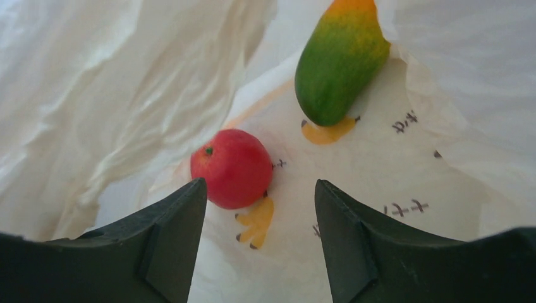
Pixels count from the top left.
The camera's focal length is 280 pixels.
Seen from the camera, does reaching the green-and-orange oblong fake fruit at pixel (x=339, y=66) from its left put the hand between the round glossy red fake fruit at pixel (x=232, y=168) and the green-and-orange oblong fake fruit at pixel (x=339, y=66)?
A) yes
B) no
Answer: A)
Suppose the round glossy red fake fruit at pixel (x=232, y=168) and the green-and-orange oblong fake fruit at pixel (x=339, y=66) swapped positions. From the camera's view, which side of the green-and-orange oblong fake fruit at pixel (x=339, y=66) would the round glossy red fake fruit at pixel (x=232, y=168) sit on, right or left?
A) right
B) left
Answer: A)
